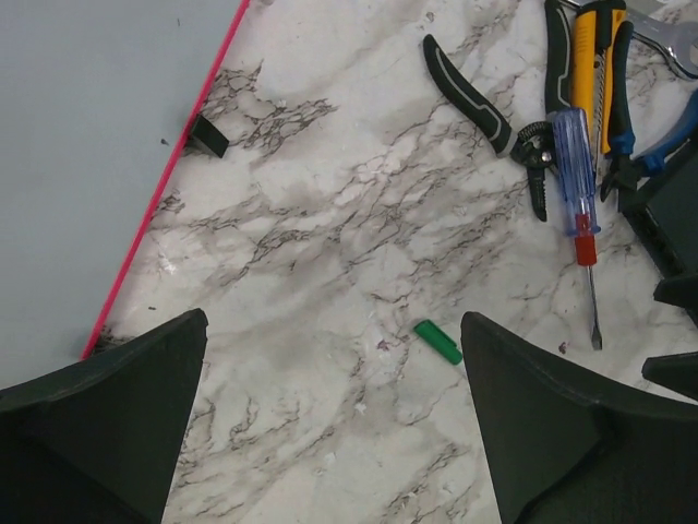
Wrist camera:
**Question:** Of the two, pixel (23, 479) and pixel (494, 97), which one is farther back? Format: JSON
**Answer:** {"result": "pixel (494, 97)"}

**Question:** Of the two, pixel (226, 495) and pixel (471, 161), which one is farther back? Format: JSON
**Answer:** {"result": "pixel (471, 161)"}

**Question:** Can you measure pixel (578, 257) to pixel (494, 97), in cm? Format: JSON
**Answer:** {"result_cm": 14.1}

**Question:** What is the depth value of pixel (491, 48), in cm? Format: JSON
**Answer:** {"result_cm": 32.8}

**Question:** 20 centimeters — is pixel (578, 257) closer than that to the camera? Format: JSON
**Answer:** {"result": false}

**Question:** Depth estimate for pixel (644, 106), please. Use cm. Format: JSON
**Answer:** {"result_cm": 36.4}

